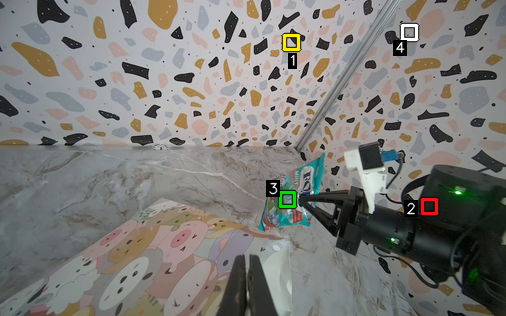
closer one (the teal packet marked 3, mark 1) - The teal packet marked 3.
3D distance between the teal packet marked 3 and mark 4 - 62.3 cm.
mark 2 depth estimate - 21.6 cm.
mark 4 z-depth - 52.9 cm.
